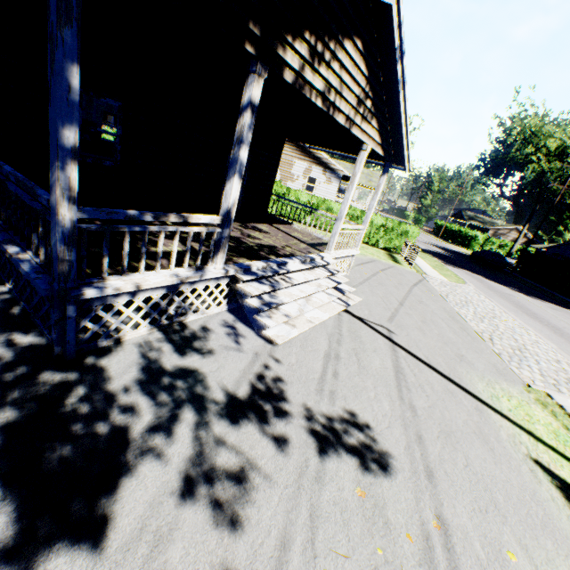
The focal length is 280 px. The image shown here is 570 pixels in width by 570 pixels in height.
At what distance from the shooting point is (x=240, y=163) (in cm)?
482

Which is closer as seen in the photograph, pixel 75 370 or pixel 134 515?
pixel 134 515

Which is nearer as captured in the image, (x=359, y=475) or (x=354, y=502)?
(x=354, y=502)

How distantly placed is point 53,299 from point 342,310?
6.56m

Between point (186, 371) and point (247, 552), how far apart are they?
2.38 meters

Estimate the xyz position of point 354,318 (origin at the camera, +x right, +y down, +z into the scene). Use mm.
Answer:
(1956, 934, 7973)

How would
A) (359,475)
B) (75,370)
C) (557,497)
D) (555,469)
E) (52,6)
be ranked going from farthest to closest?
1. (555,469)
2. (557,497)
3. (75,370)
4. (359,475)
5. (52,6)

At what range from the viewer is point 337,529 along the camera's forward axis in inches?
114

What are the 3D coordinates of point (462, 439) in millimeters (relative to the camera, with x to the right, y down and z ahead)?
(2903, 2525, 4656)

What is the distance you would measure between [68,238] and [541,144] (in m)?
71.5

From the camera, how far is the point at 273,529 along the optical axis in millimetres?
2744

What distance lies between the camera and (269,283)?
639 centimetres

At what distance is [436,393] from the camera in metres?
5.69

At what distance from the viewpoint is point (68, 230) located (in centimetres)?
325

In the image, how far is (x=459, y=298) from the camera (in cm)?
1345

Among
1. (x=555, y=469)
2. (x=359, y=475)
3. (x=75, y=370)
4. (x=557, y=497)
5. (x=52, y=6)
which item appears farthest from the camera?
(x=555, y=469)

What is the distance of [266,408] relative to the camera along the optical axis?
161 inches

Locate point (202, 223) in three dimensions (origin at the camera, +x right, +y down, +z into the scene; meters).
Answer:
(-2.54, -1.88, 8.80)

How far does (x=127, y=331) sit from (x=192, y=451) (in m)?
2.48

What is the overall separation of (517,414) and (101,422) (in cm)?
736

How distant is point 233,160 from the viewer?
15.8 ft

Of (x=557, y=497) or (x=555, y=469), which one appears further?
(x=555, y=469)

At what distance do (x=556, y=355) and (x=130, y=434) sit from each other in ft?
42.1
